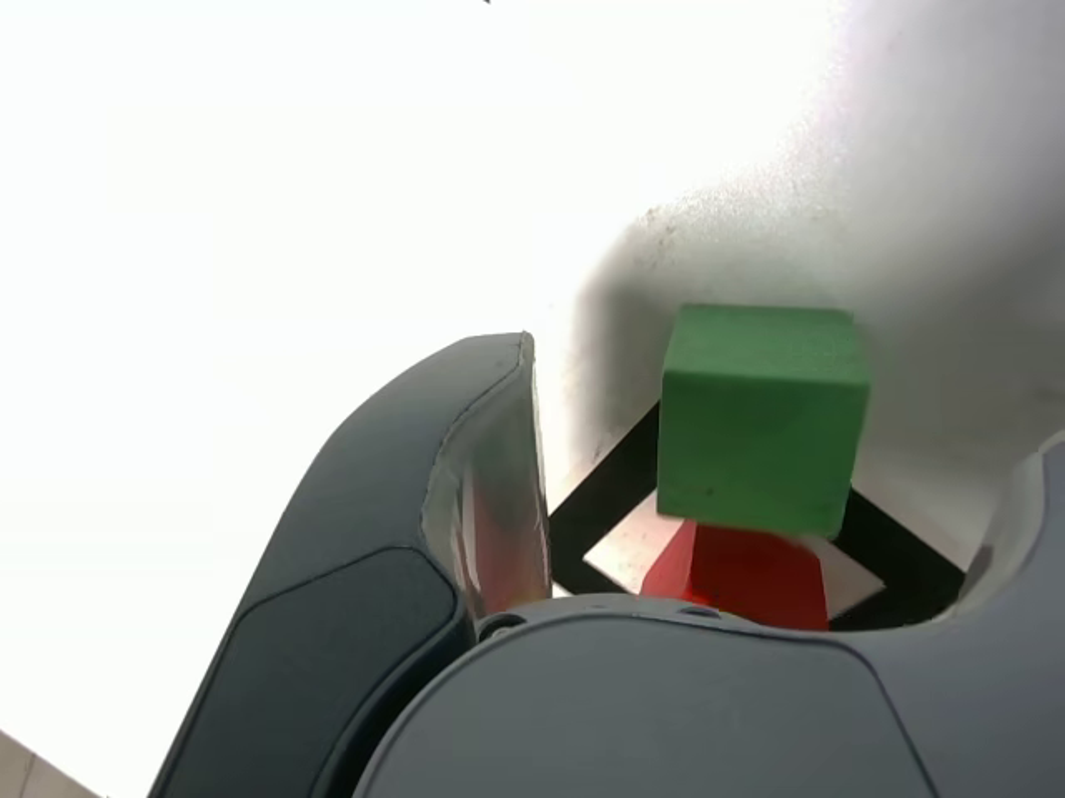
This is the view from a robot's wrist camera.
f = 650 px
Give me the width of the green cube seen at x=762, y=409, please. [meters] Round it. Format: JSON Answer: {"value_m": 0.04}
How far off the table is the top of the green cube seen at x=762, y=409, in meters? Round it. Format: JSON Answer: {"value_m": 0.04}
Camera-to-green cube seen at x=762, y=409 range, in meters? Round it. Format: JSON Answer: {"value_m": 0.13}
